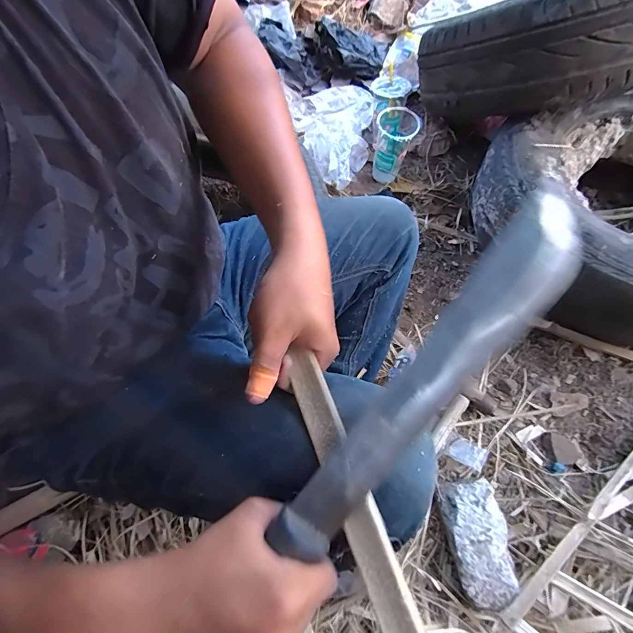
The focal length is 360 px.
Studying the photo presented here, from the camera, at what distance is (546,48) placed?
0.62 m

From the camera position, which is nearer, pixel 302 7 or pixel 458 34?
pixel 458 34

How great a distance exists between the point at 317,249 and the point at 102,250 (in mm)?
144

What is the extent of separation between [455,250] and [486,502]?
20.65 inches

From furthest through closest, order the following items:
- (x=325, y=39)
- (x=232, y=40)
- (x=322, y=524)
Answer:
(x=325, y=39)
(x=232, y=40)
(x=322, y=524)

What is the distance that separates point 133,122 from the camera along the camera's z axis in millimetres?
222

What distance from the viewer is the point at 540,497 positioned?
0.61 m

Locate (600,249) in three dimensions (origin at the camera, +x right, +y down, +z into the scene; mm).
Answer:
(450, -105, 568)

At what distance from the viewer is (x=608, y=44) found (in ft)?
1.93

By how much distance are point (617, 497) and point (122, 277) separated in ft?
2.52

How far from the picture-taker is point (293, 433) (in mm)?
262

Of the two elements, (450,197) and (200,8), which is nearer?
(200,8)

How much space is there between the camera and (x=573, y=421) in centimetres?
66.5

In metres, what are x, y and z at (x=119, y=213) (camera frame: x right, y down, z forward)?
(-0.130, -0.068, 0.238)

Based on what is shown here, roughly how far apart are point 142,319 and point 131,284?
0.05 m

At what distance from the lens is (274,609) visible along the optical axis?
0.20 meters

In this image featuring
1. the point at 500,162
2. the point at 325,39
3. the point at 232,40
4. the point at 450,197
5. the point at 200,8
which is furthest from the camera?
the point at 325,39

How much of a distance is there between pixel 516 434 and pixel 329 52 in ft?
3.78

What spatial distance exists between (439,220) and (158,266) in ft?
2.34

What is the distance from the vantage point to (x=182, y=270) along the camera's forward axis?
0.33 m

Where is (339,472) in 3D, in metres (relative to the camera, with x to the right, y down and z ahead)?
(0.015, 0.099, 0.228)

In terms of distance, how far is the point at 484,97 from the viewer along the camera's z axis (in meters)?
0.72
